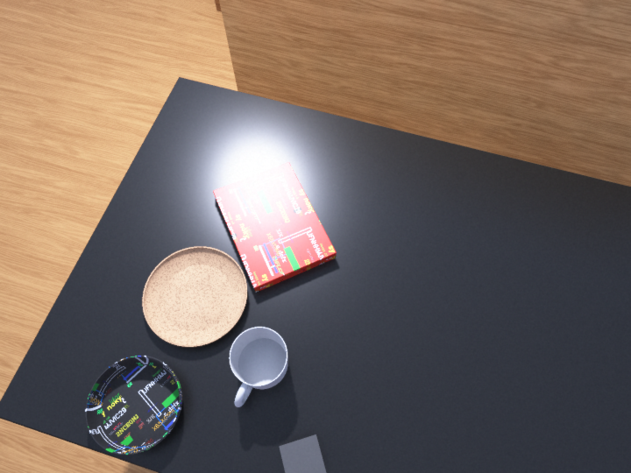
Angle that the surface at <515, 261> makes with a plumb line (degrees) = 90 deg
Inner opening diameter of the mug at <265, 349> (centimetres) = 8 centimeters
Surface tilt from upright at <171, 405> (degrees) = 90 deg
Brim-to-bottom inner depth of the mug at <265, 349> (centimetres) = 7 centimeters
